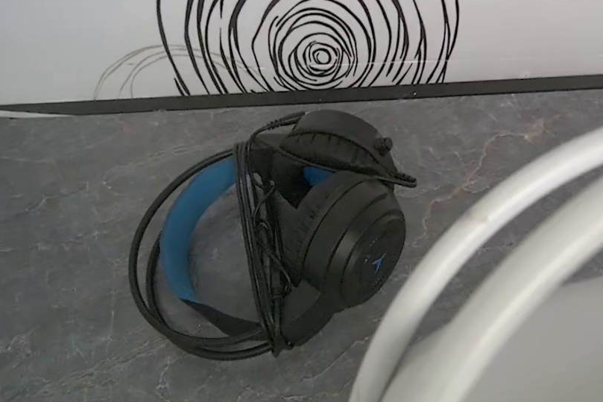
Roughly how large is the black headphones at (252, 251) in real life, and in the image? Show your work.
Actual size ~ 23.0 cm
Edge pixels: (145, 317), (394, 164)
Apparent size = sqrt((394 - 145)**2 + (317 - 164)**2) = 292 px
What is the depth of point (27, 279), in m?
0.421
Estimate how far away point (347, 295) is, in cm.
36.4
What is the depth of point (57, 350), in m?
0.389
